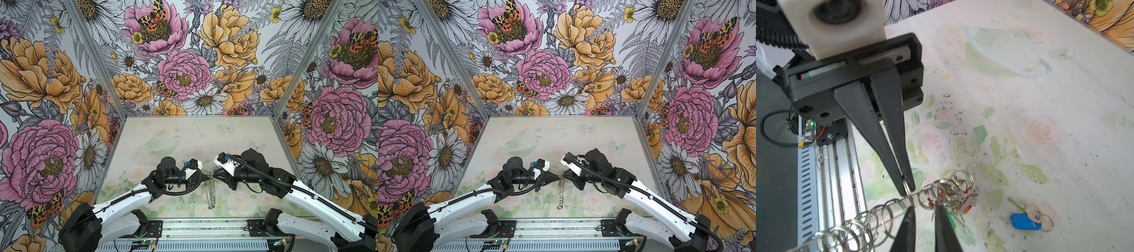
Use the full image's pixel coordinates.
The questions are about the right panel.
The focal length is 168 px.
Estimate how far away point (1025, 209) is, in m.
0.286
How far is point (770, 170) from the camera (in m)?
0.380
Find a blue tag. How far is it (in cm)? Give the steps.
Location: (1024, 221)
Edge pixels: (1010, 221), (1036, 222)
Apparent size = sqrt((1036 - 1010)**2 + (222 - 221)**2) = 26 px
Physical size ~ 4.2 cm
Depth = focal length * physical size / apparent size = 168 * 4.2 / 26 = 27.1 cm
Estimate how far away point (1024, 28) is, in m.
0.515
